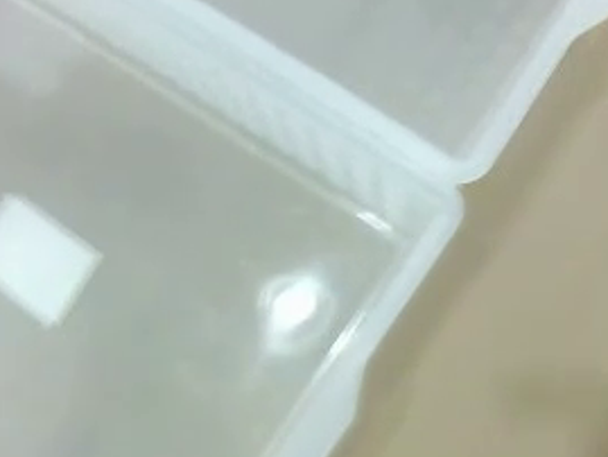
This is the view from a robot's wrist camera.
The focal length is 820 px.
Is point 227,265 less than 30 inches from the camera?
yes
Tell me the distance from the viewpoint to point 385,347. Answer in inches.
approx. 11.8 inches
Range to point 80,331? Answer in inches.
approx. 12.5 inches
